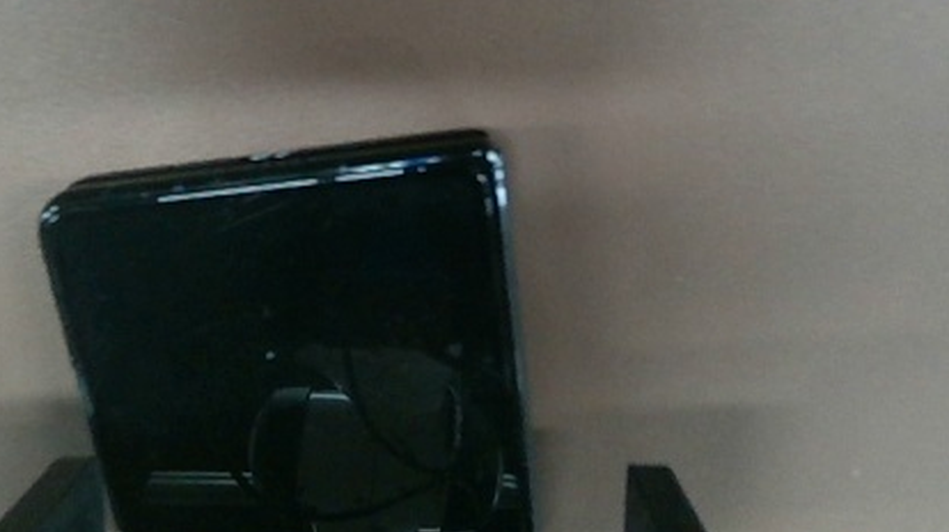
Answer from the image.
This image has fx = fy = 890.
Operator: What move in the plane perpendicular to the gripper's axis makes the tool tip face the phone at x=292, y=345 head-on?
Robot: 0.011 meters to the left, 0.034 meters up
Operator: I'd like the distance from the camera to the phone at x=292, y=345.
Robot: 0.139 meters
